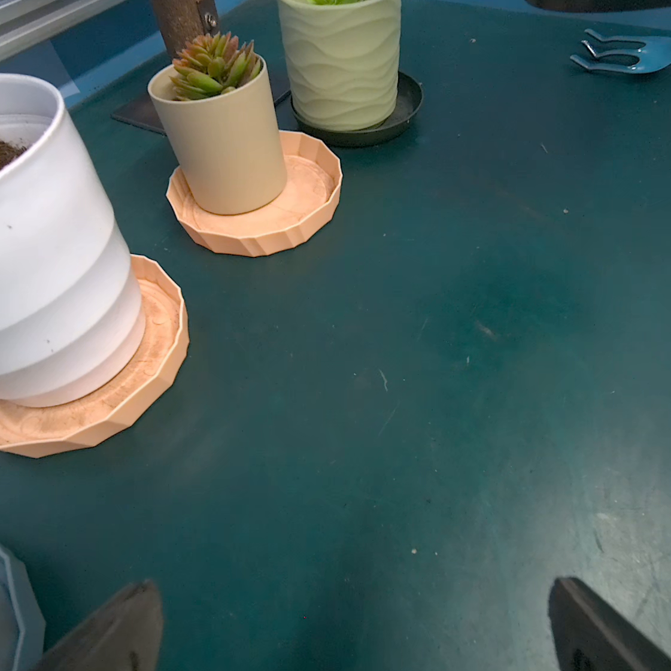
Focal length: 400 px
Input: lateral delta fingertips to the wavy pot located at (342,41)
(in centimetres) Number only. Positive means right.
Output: -1.2
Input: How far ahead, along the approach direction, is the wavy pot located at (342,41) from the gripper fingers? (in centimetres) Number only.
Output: 33.0
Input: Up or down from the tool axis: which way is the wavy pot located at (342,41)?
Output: up
